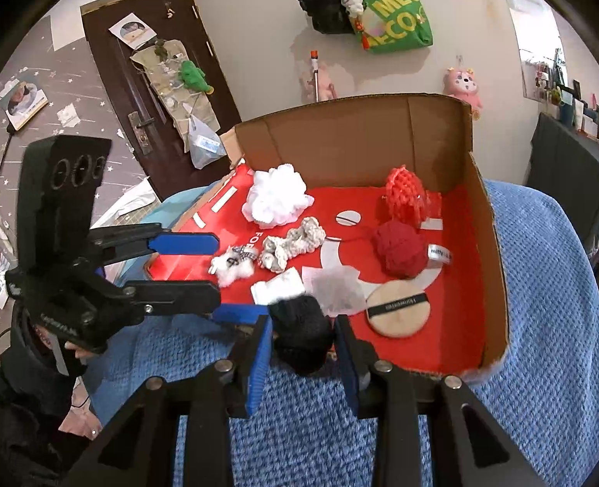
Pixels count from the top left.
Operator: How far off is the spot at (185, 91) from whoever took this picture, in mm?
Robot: Approximately 1052 mm.
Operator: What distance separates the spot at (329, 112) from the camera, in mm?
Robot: Approximately 283 mm.
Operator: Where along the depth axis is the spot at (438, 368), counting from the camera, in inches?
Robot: Approximately 5.2 in.
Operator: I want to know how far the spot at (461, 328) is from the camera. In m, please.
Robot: Approximately 0.144 m.
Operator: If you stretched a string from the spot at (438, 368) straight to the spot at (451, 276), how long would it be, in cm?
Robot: Approximately 9.1 cm.
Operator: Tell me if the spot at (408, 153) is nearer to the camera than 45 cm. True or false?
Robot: True.
